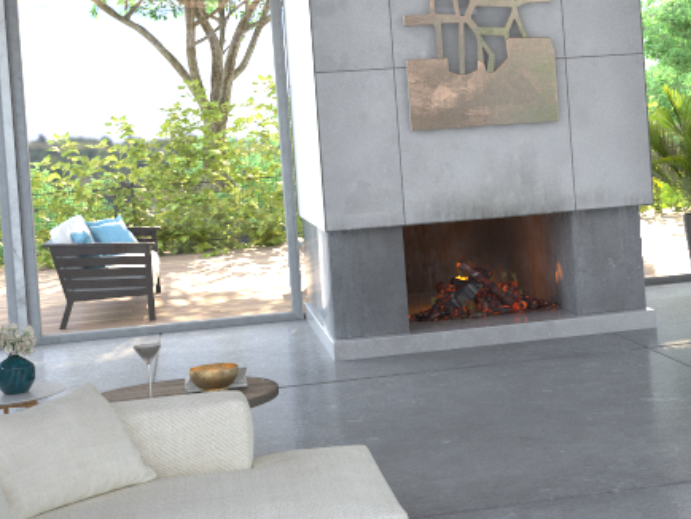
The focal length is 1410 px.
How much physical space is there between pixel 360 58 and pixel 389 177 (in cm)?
73

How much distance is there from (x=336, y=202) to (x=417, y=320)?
1138mm

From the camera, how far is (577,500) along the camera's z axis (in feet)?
16.3

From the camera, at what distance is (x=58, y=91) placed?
1032cm

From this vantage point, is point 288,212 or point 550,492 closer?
point 550,492

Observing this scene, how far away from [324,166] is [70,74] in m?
2.75

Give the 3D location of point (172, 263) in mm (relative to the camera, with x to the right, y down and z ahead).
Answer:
(-1238, 19, 10497)

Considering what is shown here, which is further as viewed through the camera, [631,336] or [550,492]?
[631,336]

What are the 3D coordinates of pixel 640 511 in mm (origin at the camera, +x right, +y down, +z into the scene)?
(992, 848, 4742)

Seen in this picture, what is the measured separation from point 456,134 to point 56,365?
2.98 meters

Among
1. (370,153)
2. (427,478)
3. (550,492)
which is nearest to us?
(550,492)

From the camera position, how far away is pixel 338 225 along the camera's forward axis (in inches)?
332

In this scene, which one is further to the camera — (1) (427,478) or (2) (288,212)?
(2) (288,212)

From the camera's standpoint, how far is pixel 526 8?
8.46 metres

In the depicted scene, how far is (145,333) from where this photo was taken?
10478mm

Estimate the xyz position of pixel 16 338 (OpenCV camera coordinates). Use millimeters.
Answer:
(-1105, 260, 5002)

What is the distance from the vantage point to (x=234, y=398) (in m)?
4.68

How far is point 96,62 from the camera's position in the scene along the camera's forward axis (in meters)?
10.3

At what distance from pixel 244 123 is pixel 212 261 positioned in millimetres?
1037

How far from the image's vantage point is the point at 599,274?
8.77m

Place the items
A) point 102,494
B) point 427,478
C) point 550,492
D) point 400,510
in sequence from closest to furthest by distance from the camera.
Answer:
point 400,510
point 102,494
point 550,492
point 427,478

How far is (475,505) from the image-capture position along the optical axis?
5035mm

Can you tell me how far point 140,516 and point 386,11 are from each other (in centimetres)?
487
